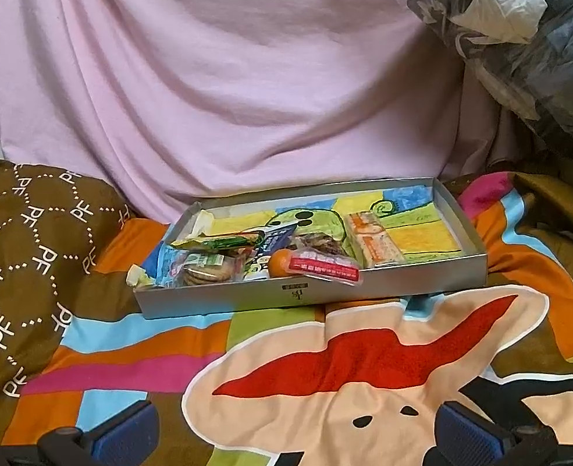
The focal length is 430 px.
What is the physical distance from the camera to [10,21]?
1.850ft

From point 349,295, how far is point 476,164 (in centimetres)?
34.4

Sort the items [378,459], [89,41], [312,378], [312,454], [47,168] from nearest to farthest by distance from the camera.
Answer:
[378,459] → [312,454] → [312,378] → [47,168] → [89,41]

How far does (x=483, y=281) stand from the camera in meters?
0.374

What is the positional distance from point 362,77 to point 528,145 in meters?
0.278

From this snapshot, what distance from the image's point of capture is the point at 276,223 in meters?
0.591

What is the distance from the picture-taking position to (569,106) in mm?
371

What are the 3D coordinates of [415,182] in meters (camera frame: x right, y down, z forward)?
(0.181, -0.075, 0.591)

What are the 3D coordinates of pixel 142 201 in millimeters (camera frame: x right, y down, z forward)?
(-211, -51, 613)

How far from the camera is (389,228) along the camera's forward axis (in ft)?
1.705

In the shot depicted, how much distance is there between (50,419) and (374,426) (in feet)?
0.895

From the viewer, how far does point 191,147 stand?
0.616 m

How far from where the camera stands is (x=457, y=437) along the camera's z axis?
108 millimetres

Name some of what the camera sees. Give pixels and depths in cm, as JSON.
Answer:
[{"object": "shallow grey tray", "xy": [312, 295], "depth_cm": 39.6}, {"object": "bed", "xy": [352, 380], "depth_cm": 31.7}]

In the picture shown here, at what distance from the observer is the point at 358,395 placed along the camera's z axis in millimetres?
305

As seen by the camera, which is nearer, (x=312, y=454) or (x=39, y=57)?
(x=312, y=454)

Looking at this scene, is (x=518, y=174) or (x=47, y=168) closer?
(x=518, y=174)

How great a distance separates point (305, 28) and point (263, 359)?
50.1cm
